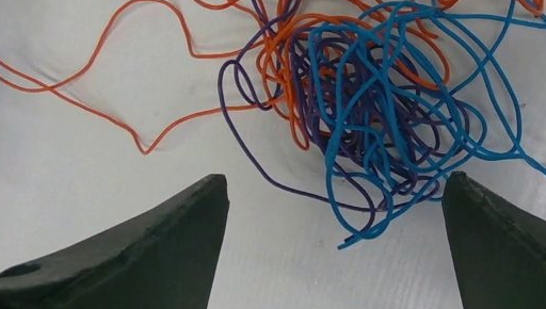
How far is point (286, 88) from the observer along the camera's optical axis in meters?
0.219

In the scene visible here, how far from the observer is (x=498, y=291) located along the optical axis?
0.095 meters

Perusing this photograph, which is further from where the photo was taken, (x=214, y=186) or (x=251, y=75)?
(x=251, y=75)

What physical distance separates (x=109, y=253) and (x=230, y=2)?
0.179 meters

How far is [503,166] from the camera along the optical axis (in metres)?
0.191

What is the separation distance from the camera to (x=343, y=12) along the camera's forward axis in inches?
8.49

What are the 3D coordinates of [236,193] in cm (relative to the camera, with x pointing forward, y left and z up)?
(24.4, 1.9, -2.0)

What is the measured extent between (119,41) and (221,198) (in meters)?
0.161

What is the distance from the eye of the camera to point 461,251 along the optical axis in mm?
125

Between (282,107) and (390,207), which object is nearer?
(390,207)

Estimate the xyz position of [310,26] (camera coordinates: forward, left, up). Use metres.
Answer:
(0.213, -0.017, 0.061)

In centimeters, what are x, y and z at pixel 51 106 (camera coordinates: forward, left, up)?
(28.9, 12.9, 3.0)

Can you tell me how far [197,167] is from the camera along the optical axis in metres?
0.252

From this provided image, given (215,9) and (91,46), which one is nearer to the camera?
(215,9)

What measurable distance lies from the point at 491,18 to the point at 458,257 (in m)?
0.116

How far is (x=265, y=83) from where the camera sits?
23.1 cm

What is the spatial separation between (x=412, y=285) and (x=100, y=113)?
0.193 metres

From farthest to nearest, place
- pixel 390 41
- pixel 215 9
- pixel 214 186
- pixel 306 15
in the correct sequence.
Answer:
1. pixel 215 9
2. pixel 306 15
3. pixel 390 41
4. pixel 214 186

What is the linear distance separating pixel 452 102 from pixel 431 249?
68mm

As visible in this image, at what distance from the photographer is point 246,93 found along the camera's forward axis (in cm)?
23.9

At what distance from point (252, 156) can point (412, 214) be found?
8.5 centimetres

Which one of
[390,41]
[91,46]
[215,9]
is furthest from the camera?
[91,46]

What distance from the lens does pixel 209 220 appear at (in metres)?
0.133
